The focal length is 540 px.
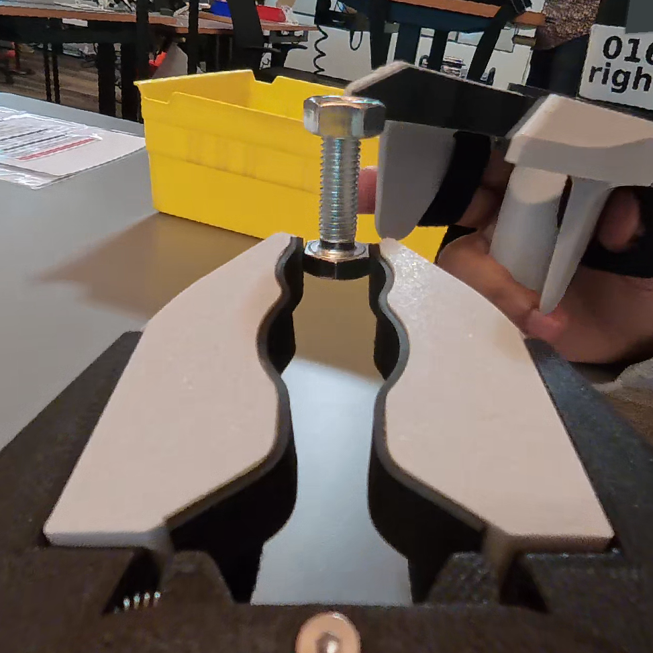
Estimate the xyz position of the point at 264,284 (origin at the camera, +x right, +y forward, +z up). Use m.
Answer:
(-0.012, 0.107, 0.009)

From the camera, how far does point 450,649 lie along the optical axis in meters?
0.05

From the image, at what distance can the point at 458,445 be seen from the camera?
75 mm

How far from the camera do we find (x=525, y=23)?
63.97 inches

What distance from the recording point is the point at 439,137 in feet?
0.60

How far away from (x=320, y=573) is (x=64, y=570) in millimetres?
150

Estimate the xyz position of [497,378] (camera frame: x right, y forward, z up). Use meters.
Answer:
(0.027, 0.085, -0.007)

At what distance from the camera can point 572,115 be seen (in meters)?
0.12

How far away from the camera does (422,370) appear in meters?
0.09

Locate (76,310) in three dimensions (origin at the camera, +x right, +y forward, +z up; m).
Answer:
(-0.144, 0.316, 0.012)

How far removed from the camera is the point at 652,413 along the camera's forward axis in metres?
1.58

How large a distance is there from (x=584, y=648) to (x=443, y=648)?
13mm

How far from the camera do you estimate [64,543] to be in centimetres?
6.6

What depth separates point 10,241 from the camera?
0.37 meters
